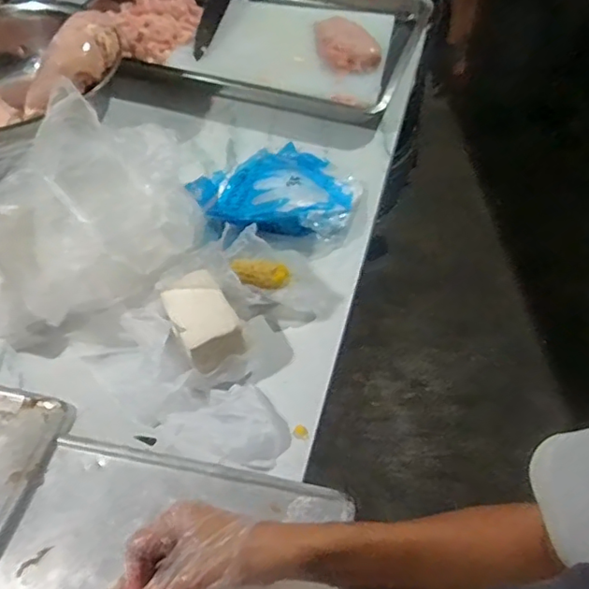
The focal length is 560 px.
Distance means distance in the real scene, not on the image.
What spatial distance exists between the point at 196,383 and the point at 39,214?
24.6 centimetres

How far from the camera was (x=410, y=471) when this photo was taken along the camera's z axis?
1268mm

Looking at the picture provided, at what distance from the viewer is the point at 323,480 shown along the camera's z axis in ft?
4.12

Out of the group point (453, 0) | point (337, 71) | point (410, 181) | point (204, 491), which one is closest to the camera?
point (204, 491)

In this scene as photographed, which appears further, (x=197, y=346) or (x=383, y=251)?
(x=383, y=251)

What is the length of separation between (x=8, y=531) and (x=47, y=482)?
49mm

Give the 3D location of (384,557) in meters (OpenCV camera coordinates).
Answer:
(0.064, 0.188, 0.399)

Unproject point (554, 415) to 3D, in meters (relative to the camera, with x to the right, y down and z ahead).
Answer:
(0.663, 0.308, 1.423)

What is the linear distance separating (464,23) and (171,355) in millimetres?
1168

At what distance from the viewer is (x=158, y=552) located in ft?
1.32

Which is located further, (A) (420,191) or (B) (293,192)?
(A) (420,191)

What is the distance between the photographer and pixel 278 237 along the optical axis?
0.71 metres

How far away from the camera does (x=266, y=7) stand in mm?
1073

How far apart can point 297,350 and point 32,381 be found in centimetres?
28.0

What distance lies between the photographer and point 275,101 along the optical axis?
33.90 inches

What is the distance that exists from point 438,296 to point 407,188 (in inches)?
14.71

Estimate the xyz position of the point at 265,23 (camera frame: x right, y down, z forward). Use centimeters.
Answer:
(-5.5, -50.3, 103.8)

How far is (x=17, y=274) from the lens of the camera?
595 mm

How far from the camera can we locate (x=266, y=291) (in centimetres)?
64.7

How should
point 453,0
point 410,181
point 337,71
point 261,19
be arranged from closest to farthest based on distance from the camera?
1. point 337,71
2. point 261,19
3. point 453,0
4. point 410,181

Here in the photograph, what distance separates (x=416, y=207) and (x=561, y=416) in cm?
75.2

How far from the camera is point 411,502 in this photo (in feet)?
4.11

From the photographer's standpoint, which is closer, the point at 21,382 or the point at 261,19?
the point at 21,382
